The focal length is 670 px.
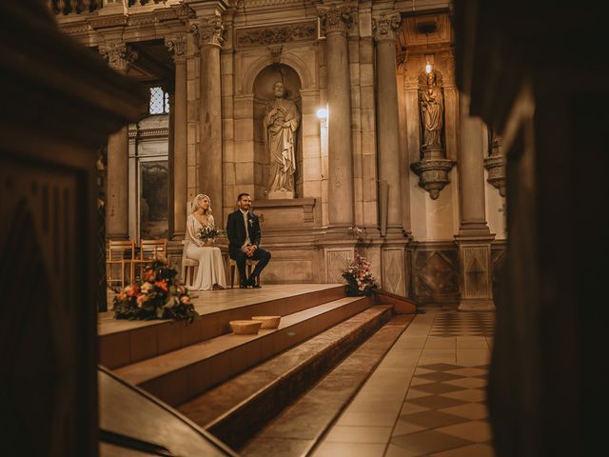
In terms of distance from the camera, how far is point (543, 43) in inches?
40.6

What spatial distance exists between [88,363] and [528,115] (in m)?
1.14

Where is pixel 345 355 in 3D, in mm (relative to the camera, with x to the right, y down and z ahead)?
(483, 1482, 7824)

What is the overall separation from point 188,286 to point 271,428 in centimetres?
728

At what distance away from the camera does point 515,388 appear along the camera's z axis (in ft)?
4.24

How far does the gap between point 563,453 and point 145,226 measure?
24518 millimetres

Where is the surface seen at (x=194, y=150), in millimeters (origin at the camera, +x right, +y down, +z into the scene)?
(-2480, -1750, 15133)

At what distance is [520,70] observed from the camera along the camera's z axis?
107 cm

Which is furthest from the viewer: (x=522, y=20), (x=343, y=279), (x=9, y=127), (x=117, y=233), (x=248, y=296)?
(x=117, y=233)

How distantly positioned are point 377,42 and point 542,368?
560 inches

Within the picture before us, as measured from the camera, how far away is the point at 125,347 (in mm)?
4473

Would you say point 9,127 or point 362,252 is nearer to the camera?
point 9,127

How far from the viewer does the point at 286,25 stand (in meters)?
14.9

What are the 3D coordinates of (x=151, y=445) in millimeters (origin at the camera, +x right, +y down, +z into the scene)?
(-553, 784, 2430)

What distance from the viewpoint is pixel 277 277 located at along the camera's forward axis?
14492 millimetres

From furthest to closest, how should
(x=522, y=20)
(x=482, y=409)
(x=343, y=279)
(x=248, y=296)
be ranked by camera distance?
1. (x=343, y=279)
2. (x=248, y=296)
3. (x=482, y=409)
4. (x=522, y=20)

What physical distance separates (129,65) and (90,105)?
54.0 feet

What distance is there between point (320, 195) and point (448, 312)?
12.0 ft

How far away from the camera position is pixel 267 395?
15.2 ft

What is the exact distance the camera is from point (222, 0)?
1458cm

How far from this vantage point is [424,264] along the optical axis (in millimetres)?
16203

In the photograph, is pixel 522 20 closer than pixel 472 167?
Yes

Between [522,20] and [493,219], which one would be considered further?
[493,219]
